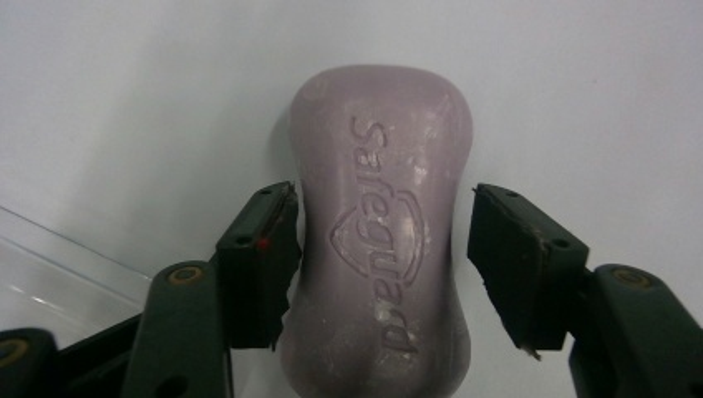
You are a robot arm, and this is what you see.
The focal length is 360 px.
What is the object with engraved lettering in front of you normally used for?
It is normally used for washing hands and the body.
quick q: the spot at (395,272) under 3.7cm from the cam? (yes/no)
no
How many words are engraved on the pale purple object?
There is one word engraved on it.
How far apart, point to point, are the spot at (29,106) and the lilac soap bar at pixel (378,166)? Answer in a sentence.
The distance is about 12.0cm.
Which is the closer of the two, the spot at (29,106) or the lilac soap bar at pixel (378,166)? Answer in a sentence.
The lilac soap bar at pixel (378,166) is the nearer one.
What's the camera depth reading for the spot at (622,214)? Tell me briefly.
Roughly 11.6cm.
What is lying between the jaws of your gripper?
A pale purple bar of soap is lying between the jaws.
